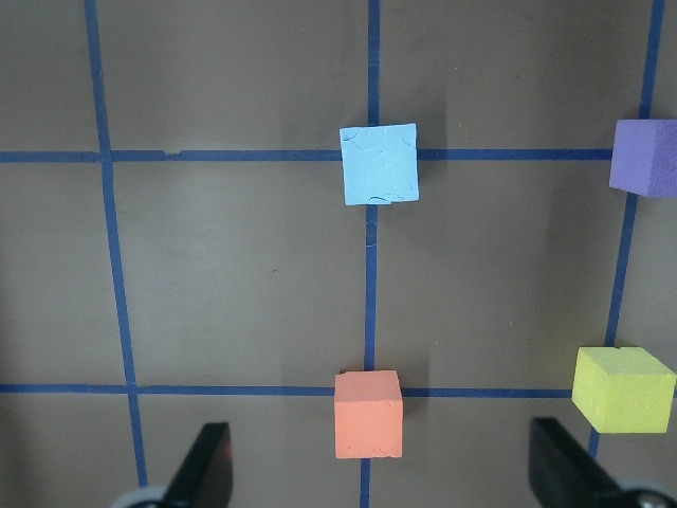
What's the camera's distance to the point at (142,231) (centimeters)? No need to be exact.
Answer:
47 cm
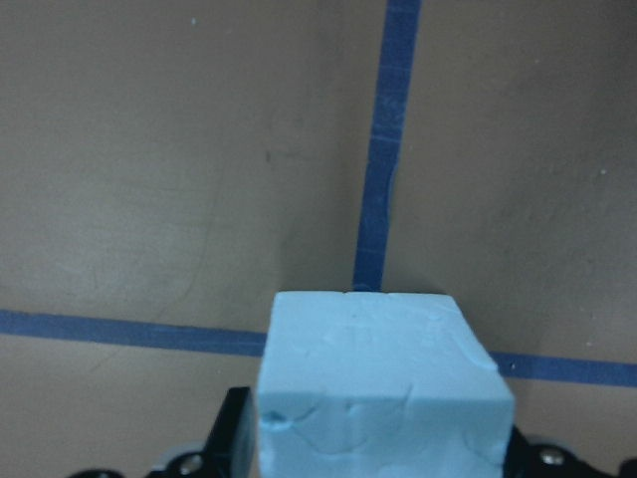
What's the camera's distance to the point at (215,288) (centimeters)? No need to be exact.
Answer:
16 cm
